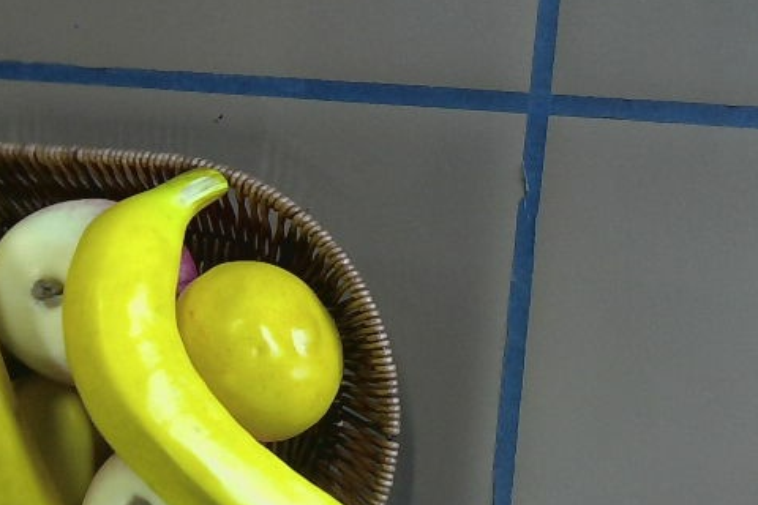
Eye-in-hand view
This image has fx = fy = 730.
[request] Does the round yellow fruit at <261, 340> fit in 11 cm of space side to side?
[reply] Yep
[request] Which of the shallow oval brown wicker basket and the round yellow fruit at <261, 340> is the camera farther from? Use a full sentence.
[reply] Out of the shallow oval brown wicker basket and the round yellow fruit at <261, 340>, the one further from the camera is the shallow oval brown wicker basket.
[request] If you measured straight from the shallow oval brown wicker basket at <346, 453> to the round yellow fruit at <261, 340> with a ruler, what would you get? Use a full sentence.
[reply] The direct distance between the shallow oval brown wicker basket at <346, 453> and the round yellow fruit at <261, 340> works out to 8.4 cm.
